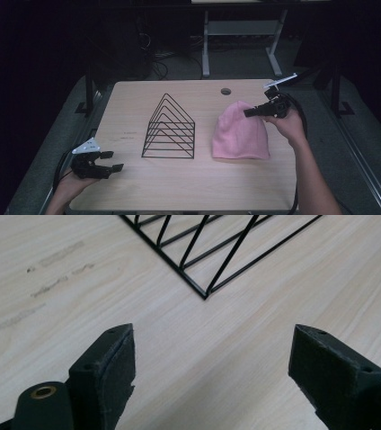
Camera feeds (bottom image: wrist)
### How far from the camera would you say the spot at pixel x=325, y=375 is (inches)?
That's 3 inches.

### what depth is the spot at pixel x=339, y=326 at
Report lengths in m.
I'd say 0.20 metres.

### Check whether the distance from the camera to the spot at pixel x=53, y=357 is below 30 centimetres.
Yes

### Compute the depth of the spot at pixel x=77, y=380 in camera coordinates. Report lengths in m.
Maybe 0.07 metres.

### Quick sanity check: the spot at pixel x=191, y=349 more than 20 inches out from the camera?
No

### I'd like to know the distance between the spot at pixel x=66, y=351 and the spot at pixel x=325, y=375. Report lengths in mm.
Estimated: 155 millimetres.

